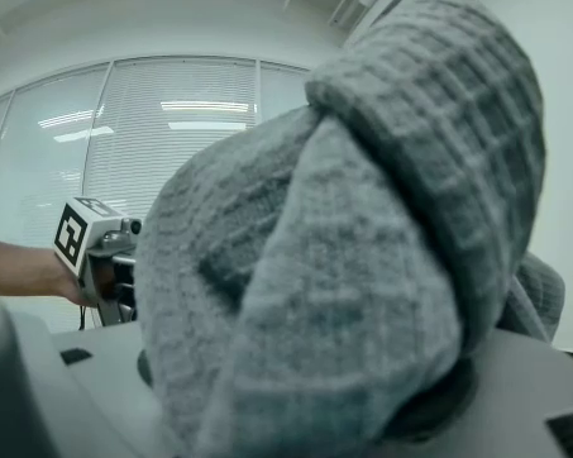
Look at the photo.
So how far away from us is the surface at (180, 142) in this picture in cm? Return JSON.

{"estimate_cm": 101.0}

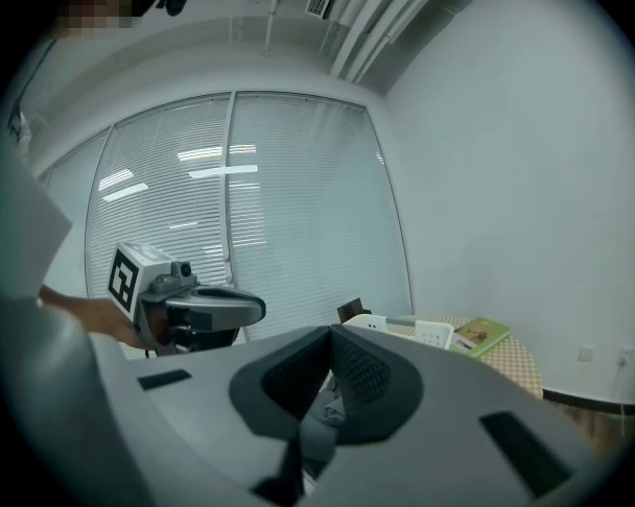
So how far away from us is the surface at (275, 219) in this picture in cm? Return JSON.

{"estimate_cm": 81.2}

